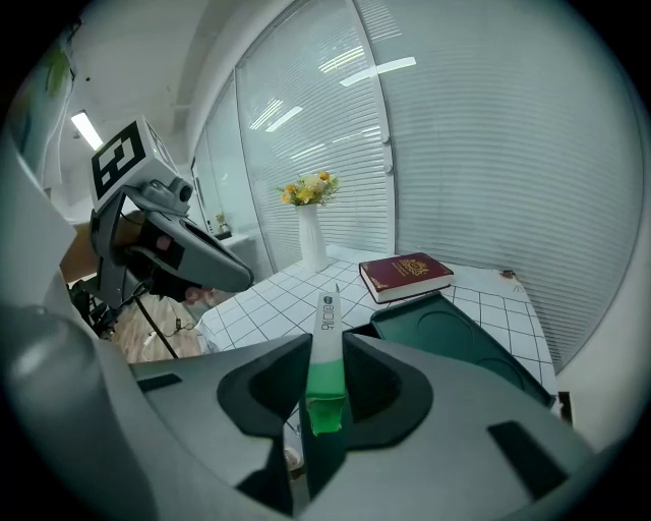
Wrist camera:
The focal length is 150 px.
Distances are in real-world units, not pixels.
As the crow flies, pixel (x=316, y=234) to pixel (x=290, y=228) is 0.560 m.
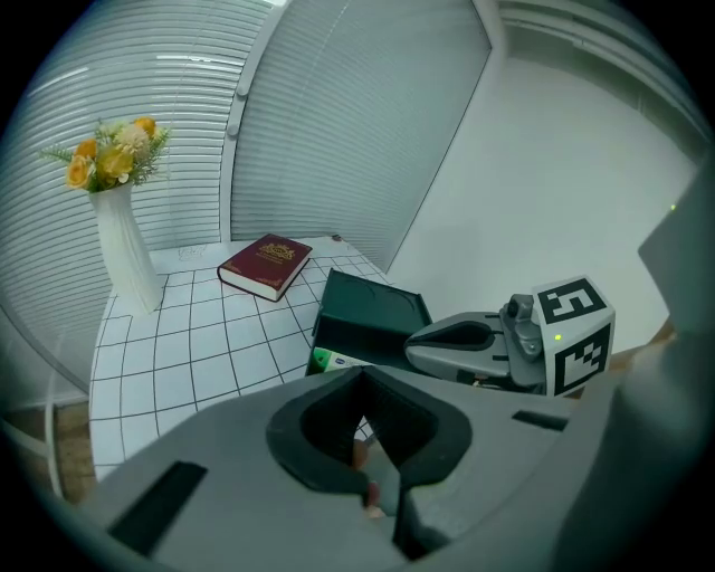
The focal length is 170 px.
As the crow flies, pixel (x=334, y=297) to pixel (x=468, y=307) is 0.972 m.
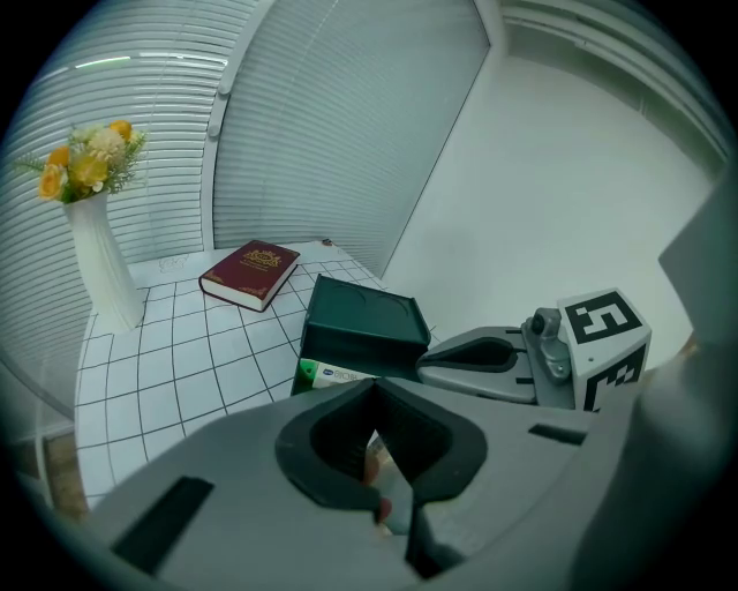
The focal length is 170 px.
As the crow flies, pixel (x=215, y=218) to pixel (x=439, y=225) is 1.102 m.
